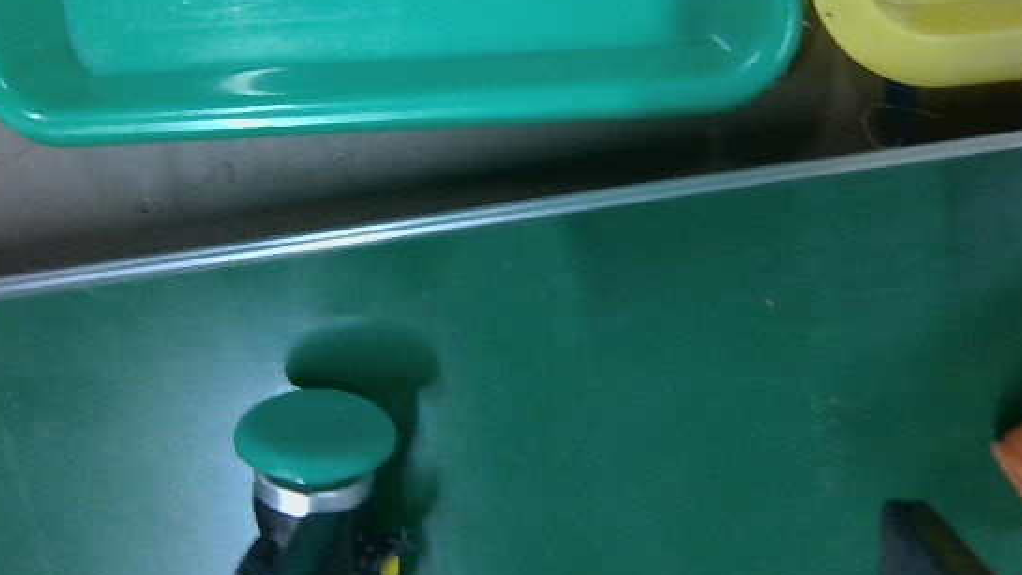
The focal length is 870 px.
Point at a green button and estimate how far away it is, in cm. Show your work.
Position in the image: (311, 441)
Edges: (234, 439), (395, 439)
Apparent size = 395 - 234 = 161 px
Physical size ≈ 3.8 cm
Distance = focal length × physical size / apparent size = 870 × 3.8 / 161 = 20.5 cm
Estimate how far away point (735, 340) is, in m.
0.203
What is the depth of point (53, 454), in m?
0.213
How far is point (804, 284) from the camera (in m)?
0.201
